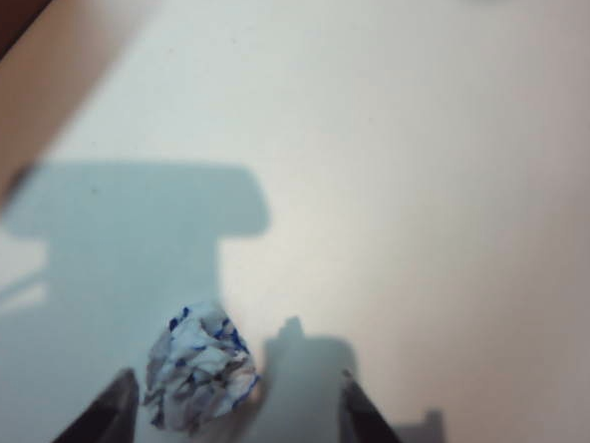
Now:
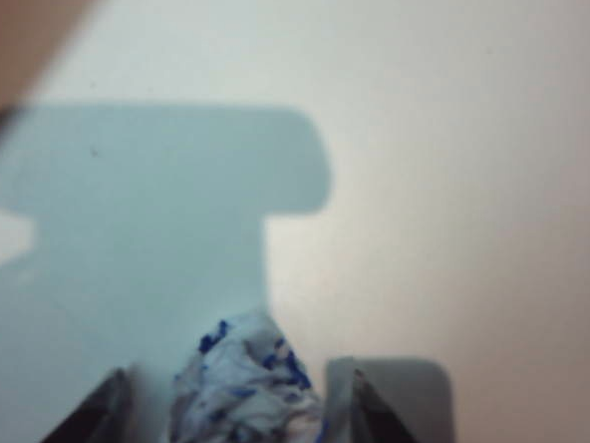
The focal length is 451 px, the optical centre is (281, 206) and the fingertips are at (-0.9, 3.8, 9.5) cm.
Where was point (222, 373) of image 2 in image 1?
[184, 341]
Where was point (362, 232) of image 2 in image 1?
[291, 249]
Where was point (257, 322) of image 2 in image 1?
[209, 306]
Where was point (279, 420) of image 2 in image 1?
[222, 365]
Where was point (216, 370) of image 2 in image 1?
[180, 339]
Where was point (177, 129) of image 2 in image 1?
[155, 178]
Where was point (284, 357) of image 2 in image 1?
[230, 333]
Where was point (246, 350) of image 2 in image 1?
[202, 326]
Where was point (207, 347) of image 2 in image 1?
[174, 326]
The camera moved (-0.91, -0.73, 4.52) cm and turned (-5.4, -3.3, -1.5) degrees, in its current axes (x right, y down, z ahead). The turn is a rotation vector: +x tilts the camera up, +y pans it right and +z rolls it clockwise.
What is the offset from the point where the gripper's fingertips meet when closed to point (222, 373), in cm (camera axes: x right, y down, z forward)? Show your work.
Match in image 1: (184, 341)
Lens distortion: small
With the camera's turn undone = (184, 341) rotated by (5.4, 3.3, 1.5) degrees = (210, 293)
Shift in y = 293 − 373 = -80 px
Pixels from centre = 293 − 206 = 87 px
Depth = (focal length × move down − pixels from centre × move ahead) / shift = (451 × (-0.73) − 87 × 4.52) / (-80) = (-329.23 − 393.24) / (-80) = -722.47 / (-80) = 9.0 cm
Right of the camera = (x − centre x) × depth / focal length = (222 − 281) × 9.0 / 451 = -1.2 cm
Down from the camera = (y − centre y) × depth / focal length = (373 − 206) × 9.0 / 451 = 3.3 cm
From the fingertips = (right, down, depth) − fingertips = (-1.2, 3.3, 9.0) − (-0.9, 3.8, 9.5) = (-0.3, -0.5, -0.5) cm
Is that point where the fingertips would close? yes
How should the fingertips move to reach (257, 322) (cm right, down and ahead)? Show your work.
Match in image 1: (209, 306)
Lens distortion: small
With the camera's turn undone = (209, 306) rotated by (5.4, 3.3, 1.5) degrees = (234, 260)
Shift in y = 260 − 322 = -62 px
Pixels from centre = 260 − 206 = 54 px
Depth = (focal length × move down − pixels from centre × move ahead) / shift = (451 × (-0.73) − 54 × 4.52) / (-62) = (-329.23 − 244.08) / (-62) = -573.31 / (-62) = 9.2 cm
Right of the camera = (x − centre x) × depth / focal length = (257 − 281) × 9.2 / 451 = -0.5 cm
Down from the camera = (y − centre y) × depth / focal length = (322 − 206) × 9.2 / 451 = 2.4 cm
From the fingertips = (right, down, depth) − fingertips = (-0.5, 2.4, 9.2) − (-0.9, 3.8, 9.5) = (0.4, -1.4, -0.3) cm
Is that point where the fingertips would close? maybe
